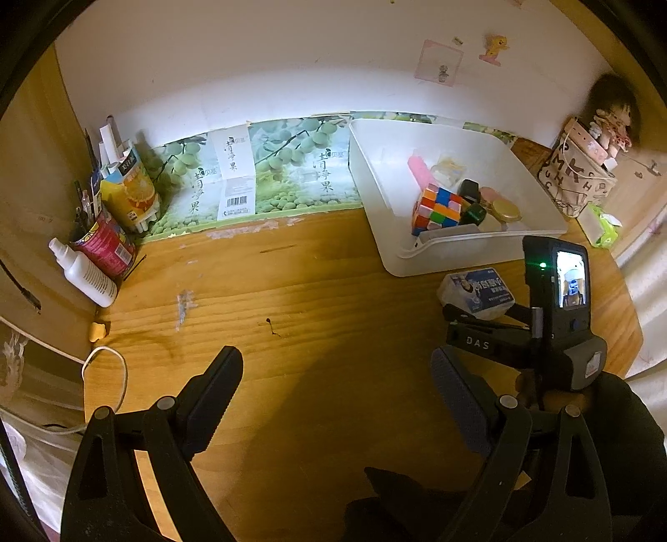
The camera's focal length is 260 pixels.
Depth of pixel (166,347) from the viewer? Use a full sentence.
Pixel (166,347) appears at a camera distance of 24.6cm.

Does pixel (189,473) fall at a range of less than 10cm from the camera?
Yes.

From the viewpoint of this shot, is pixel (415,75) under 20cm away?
No.

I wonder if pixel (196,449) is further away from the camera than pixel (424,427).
No.

